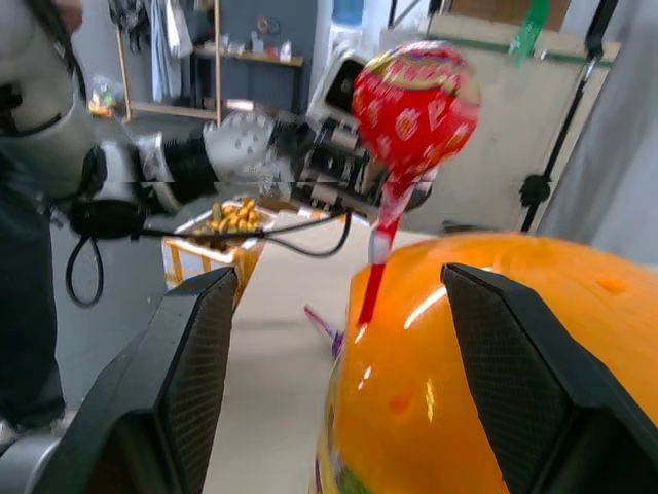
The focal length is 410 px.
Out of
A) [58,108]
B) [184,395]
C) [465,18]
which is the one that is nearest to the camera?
[184,395]

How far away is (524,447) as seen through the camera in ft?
0.222

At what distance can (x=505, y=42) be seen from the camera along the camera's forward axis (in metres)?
0.910

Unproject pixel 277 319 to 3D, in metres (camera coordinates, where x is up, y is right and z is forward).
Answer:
(-0.077, -0.049, 0.427)

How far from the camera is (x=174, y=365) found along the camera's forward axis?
0.062 meters

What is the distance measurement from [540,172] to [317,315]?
847 mm

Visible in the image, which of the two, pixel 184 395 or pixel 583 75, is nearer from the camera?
pixel 184 395

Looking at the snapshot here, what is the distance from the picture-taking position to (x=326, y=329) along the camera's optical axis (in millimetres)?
416

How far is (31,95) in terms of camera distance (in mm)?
261

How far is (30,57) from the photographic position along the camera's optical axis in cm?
24.8

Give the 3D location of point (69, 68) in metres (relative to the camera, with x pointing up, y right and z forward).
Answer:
(0.119, -0.171, 0.271)

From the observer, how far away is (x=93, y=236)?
375mm

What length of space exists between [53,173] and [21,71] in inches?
3.32

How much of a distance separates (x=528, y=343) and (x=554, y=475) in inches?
0.80

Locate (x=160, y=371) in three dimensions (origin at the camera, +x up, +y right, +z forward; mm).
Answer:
(-19, -25, 61)

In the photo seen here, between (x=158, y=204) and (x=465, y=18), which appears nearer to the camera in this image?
(x=158, y=204)

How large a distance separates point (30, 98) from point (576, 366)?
32.5 centimetres

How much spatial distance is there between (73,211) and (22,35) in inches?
5.96

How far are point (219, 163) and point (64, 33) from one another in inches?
5.61

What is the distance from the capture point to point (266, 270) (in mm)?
496

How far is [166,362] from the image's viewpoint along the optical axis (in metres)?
0.063

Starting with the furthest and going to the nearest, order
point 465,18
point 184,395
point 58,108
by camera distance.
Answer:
point 465,18, point 58,108, point 184,395

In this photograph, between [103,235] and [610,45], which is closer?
[103,235]
